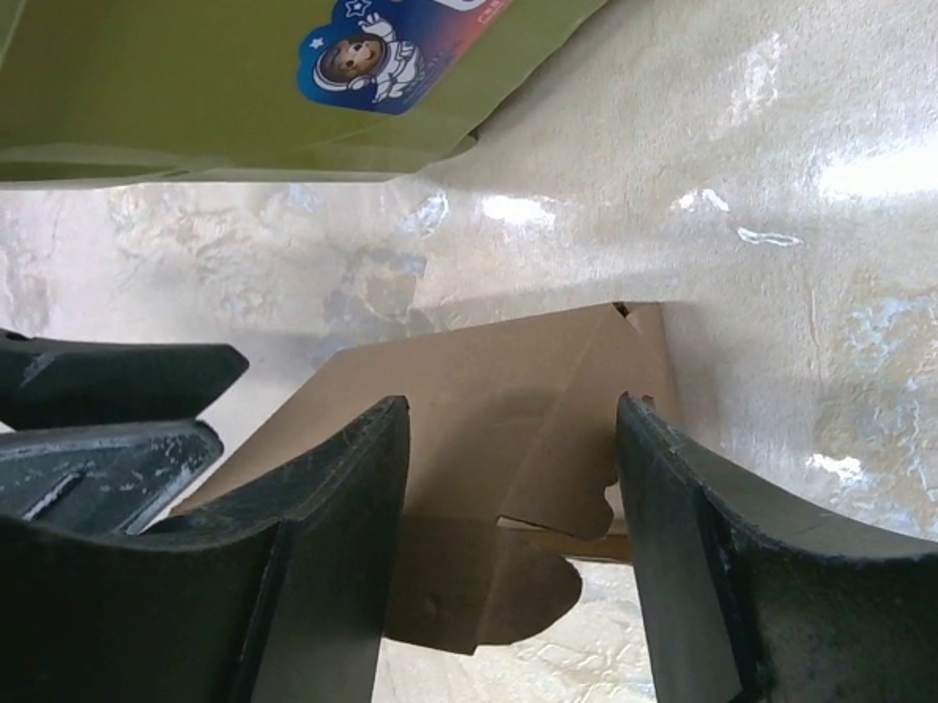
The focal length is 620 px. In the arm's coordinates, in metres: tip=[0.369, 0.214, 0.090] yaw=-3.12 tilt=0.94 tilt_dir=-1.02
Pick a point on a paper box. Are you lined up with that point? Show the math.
Paper box: pixel (513, 399)
Going straight down, the gripper lands at: (521, 405)
Offset right in the image ≈ -0.007 m
Offset up in the image ≈ 0.000 m
Image right, in the arm's axes = (cos(yaw), sin(yaw)) = (cos(-3.12), sin(-3.12)) = (-1.000, -0.022)
Image up, in the arm's axes = (-sin(yaw), cos(yaw)) = (0.022, -1.000)
Move = offset right × image right + offset up × image up = -0.007 × (-1.000, -0.022) + 0.000 × (0.022, -1.000) = (0.007, 0.000) m
New position = tip + move = (0.369, 0.214) + (0.007, 0.000) = (0.376, 0.214) m
Distance to move = √(0.007² + 0.000²) = 0.007 m
Lined up (within 0.02 m)? 0.007 < 0.02, so yes
